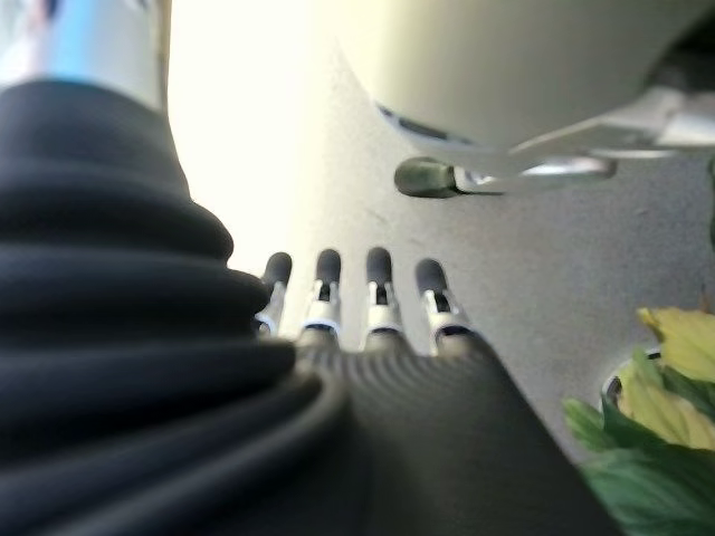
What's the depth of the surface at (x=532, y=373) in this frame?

Around 569 millimetres.

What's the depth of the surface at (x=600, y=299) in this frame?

Around 547 millimetres.

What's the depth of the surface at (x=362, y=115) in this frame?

Around 619 millimetres.

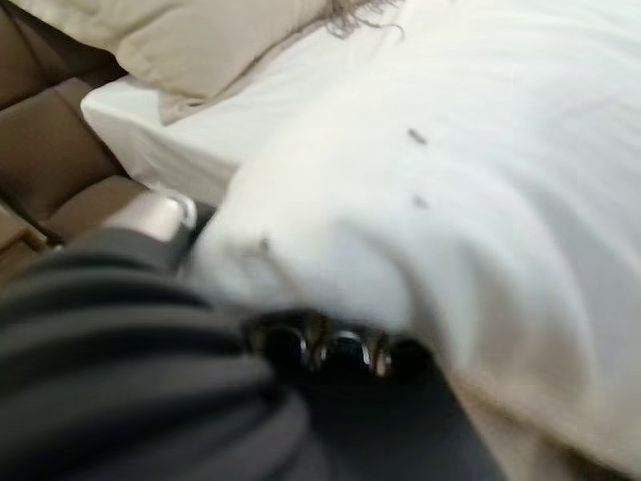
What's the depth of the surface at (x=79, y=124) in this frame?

Around 649 millimetres.

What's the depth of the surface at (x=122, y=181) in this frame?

Around 686 millimetres.

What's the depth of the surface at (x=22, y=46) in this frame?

Around 577 millimetres.

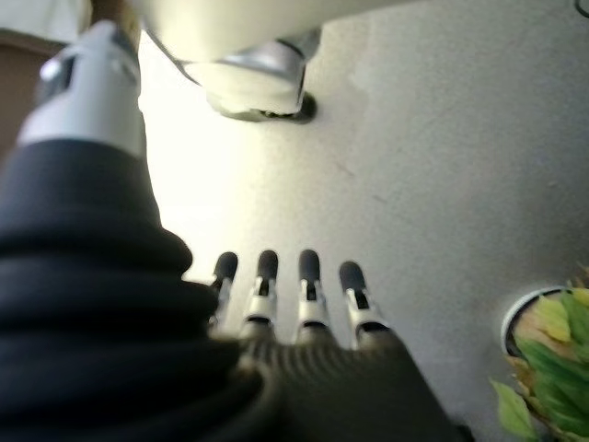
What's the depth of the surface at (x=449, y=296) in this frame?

Around 607 millimetres.

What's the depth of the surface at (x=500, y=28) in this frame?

Around 502 millimetres.

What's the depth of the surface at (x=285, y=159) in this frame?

Around 512 millimetres.

